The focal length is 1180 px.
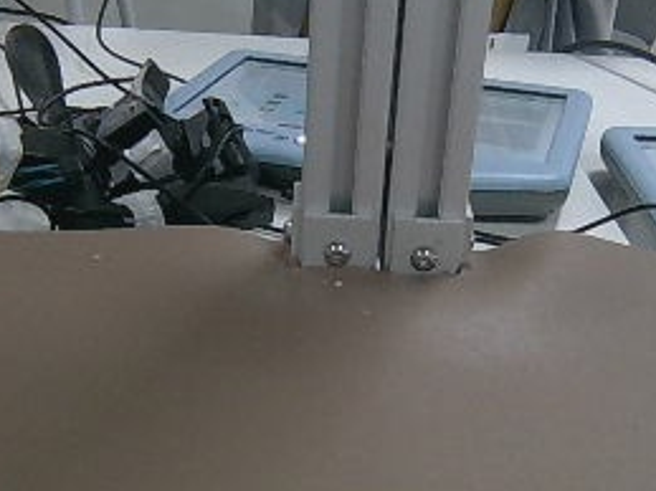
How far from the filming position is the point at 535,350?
0.41 metres

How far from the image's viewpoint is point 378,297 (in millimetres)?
437

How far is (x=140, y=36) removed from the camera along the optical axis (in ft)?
3.68

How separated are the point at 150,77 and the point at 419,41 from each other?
1.293 feet

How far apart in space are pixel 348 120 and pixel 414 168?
0.098 feet

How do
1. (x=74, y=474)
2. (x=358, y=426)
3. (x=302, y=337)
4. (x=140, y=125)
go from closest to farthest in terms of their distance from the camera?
(x=74, y=474) < (x=358, y=426) < (x=302, y=337) < (x=140, y=125)

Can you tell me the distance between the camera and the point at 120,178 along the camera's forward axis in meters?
0.74

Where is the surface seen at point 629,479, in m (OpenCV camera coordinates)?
(0.090, 0.069, 0.342)

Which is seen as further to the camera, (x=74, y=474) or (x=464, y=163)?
(x=464, y=163)

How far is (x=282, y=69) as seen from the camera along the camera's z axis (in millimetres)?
964

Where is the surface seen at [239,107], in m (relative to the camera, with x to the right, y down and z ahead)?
(-0.064, -0.099, 0.874)

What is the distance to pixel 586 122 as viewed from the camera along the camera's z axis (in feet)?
2.87

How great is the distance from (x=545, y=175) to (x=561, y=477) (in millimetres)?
445

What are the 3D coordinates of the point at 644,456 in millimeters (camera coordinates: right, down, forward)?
(97, 65, 353)

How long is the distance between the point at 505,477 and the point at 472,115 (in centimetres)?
14.7

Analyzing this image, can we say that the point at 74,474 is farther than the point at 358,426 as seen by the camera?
No

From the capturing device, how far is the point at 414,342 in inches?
16.13

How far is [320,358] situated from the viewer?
398 mm

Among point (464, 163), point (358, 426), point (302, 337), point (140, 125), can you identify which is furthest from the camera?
point (140, 125)

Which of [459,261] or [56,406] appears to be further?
[459,261]

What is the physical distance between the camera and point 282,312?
424 millimetres

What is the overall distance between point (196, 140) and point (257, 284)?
0.30 meters

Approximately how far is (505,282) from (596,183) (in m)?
0.40
